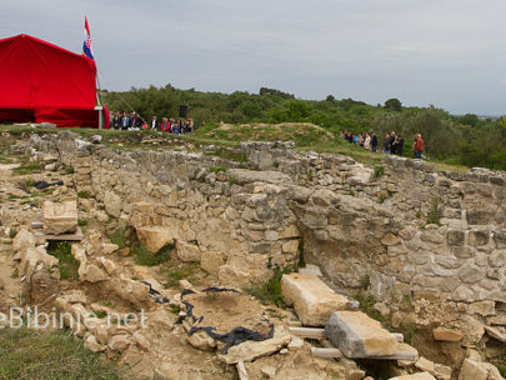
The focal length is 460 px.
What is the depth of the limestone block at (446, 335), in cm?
510.2
